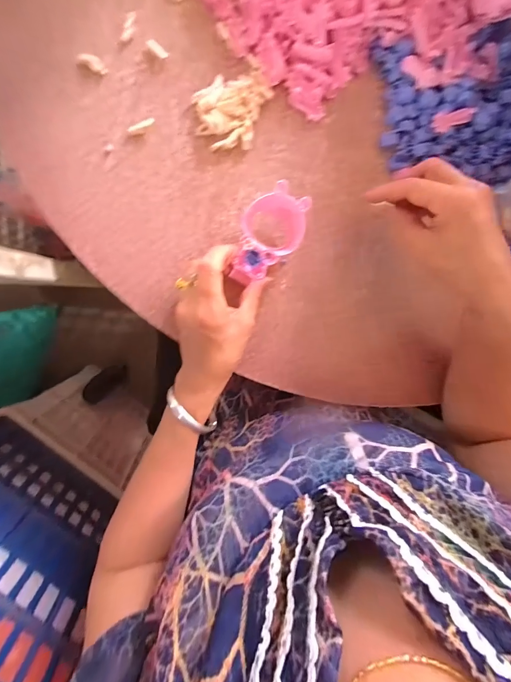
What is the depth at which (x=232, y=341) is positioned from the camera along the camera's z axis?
28.7 centimetres

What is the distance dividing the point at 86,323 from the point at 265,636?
112.5cm

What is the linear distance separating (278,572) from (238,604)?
0.03 m

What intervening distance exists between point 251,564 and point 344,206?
33.2 cm

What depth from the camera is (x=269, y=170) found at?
12.20 inches

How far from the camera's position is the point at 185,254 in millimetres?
319

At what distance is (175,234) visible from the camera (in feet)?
1.02

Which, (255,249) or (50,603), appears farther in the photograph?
(50,603)

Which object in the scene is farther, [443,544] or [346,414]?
[346,414]

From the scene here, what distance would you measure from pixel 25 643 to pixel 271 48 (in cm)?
74.2

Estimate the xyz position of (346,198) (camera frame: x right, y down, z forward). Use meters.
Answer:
(0.103, -0.165, 0.334)

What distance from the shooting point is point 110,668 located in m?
0.24

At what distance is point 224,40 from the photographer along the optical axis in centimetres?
27.9

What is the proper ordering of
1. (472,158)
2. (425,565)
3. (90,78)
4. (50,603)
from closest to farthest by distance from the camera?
(425,565), (90,78), (472,158), (50,603)

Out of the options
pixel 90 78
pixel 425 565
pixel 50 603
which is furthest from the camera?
pixel 50 603

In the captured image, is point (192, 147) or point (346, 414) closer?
point (192, 147)

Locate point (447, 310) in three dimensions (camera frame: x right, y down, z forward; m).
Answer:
(0.180, -0.033, 0.292)

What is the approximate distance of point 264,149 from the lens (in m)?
0.30

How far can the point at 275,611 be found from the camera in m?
0.20

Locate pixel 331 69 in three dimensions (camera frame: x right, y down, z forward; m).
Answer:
(0.080, -0.286, 0.290)

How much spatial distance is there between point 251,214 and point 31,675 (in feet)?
1.91

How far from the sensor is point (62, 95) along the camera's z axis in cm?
27.1

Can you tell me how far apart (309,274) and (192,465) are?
0.805 ft
